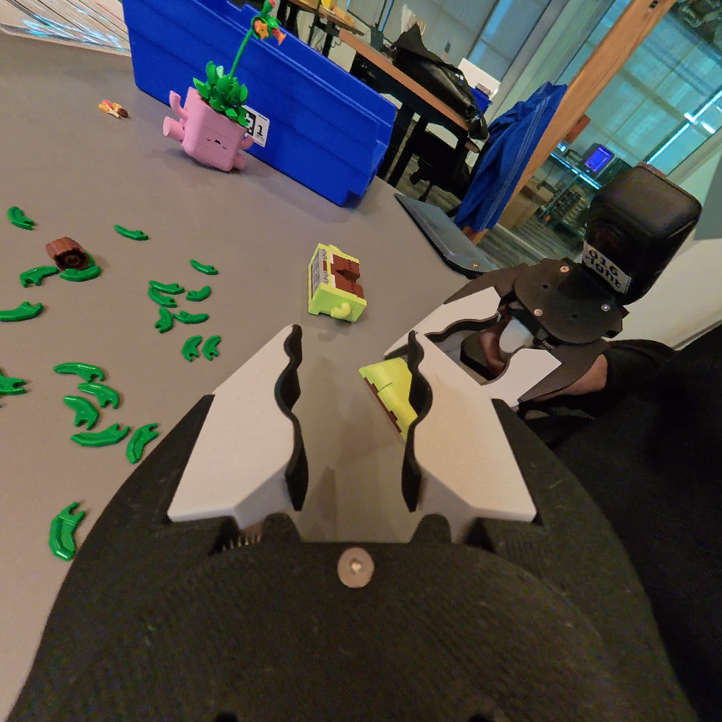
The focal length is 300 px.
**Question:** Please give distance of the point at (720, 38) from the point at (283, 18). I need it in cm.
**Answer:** The 3D distance between the point at (720, 38) and the point at (283, 18) comes to 502.0 centimetres.

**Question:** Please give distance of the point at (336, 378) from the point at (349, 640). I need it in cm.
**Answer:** The 3D distance between the point at (336, 378) and the point at (349, 640) comes to 17.8 centimetres.

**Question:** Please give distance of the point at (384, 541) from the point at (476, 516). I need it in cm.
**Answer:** The 3D distance between the point at (384, 541) and the point at (476, 516) comes to 12.0 centimetres.

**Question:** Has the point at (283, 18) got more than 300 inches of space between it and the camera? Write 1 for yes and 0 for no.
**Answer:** 0

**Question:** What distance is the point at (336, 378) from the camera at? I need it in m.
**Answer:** The point at (336, 378) sits 0.218 metres from the camera.

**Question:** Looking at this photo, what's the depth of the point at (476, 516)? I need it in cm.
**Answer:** Relative to the camera, the point at (476, 516) sits at a depth of 6.2 centimetres.

